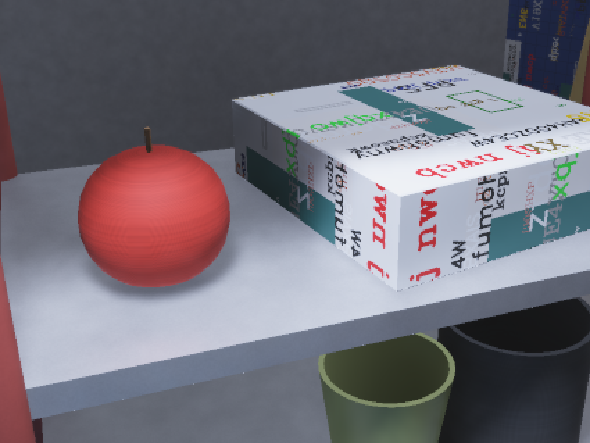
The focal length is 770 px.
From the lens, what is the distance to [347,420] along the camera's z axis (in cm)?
39.0

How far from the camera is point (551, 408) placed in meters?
0.415

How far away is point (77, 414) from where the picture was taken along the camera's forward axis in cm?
50.2

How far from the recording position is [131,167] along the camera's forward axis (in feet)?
1.032

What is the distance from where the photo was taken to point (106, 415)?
0.500 metres

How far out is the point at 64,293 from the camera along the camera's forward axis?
33.8 cm
